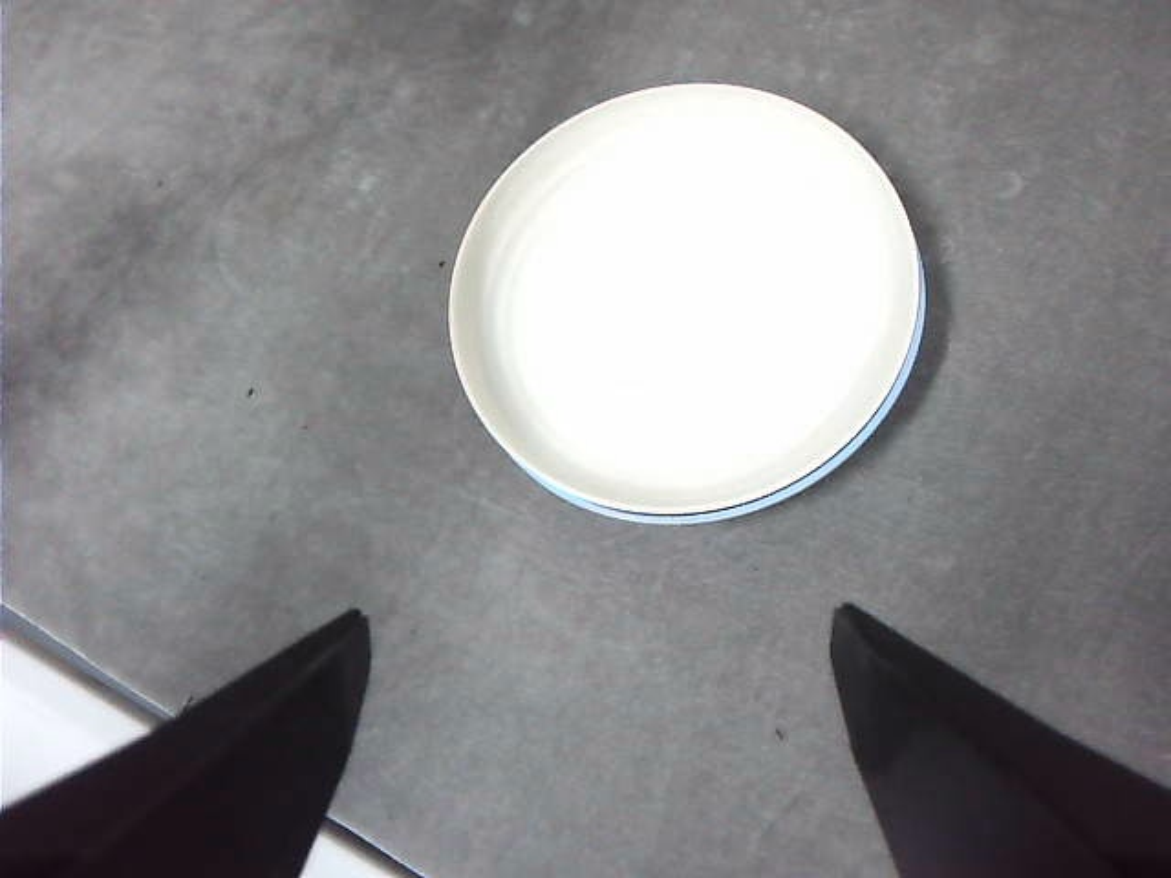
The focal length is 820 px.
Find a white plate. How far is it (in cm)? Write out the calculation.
Position in the image: (687, 293)
Endpoints: (473, 410), (899, 197)
Apparent span = sqrt((899 - 473)**2 + (410 - 197)**2) = 476 px
Actual span ~ 20.5 cm
Depth = focal length * actual span / apparent span = 820 * 20.5 / 476 = 35.3 cm
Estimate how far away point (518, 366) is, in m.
0.388
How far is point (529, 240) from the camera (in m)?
0.414
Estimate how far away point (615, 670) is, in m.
0.337
